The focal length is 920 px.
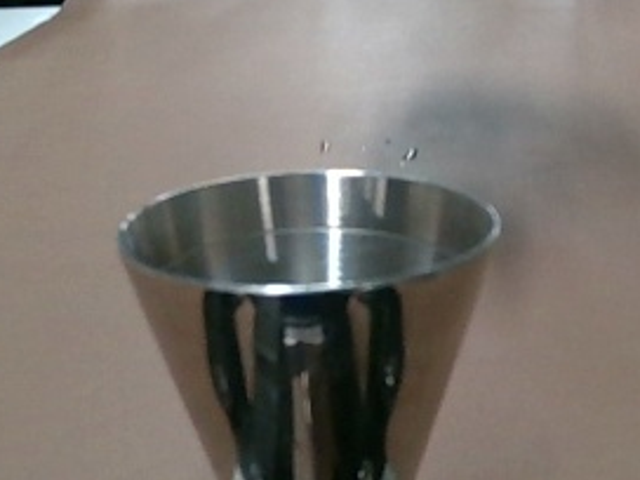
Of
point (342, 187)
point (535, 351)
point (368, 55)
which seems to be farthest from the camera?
point (368, 55)

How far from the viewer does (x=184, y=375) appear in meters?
0.11

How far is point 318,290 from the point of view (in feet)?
0.33

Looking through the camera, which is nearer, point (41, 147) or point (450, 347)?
point (450, 347)

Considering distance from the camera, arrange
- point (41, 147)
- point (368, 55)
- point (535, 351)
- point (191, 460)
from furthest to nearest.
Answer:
point (368, 55) → point (41, 147) → point (535, 351) → point (191, 460)

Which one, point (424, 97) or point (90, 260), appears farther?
point (424, 97)

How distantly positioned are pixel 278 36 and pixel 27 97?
28.0 centimetres

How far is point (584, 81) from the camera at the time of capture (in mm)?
776

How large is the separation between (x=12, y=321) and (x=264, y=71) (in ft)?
1.48

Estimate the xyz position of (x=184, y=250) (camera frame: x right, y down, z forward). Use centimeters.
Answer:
(-1.9, 0.1, 13.2)

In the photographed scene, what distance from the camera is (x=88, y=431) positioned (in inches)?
15.29

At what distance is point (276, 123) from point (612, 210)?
11.61 inches

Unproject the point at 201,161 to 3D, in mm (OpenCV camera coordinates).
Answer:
(-85, -57, 666)

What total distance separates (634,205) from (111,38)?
678 millimetres

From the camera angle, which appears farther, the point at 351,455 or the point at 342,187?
the point at 342,187

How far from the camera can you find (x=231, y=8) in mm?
1139

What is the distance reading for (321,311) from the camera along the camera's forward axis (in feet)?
0.33

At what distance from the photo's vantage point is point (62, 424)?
39.5 cm

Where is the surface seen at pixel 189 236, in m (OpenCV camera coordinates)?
(-0.019, -0.001, 0.134)

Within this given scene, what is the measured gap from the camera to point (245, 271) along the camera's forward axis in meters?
0.14

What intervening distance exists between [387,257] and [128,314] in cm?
35.7

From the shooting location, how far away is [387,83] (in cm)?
81.1

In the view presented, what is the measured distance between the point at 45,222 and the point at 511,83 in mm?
411
